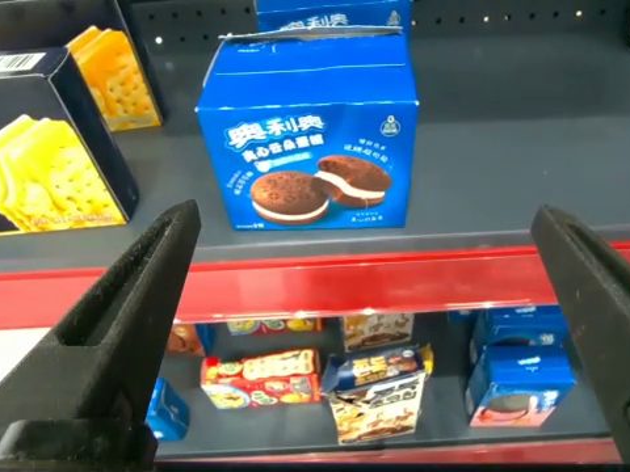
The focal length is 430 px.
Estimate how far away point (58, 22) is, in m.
0.305
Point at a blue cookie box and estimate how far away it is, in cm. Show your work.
Position in the image: (319, 93)
Endpoints: (203, 131), (415, 126)
Size in pixels = sqrt((415 - 203)^2 + (131 - 126)^2) = 212 px
Actual size ≈ 11.3 cm
Distance from the camera = focal length * actual size / size in pixels = 430 * 11.3 / 212 = 22.9 cm
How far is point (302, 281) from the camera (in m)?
0.272
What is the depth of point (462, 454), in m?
0.582
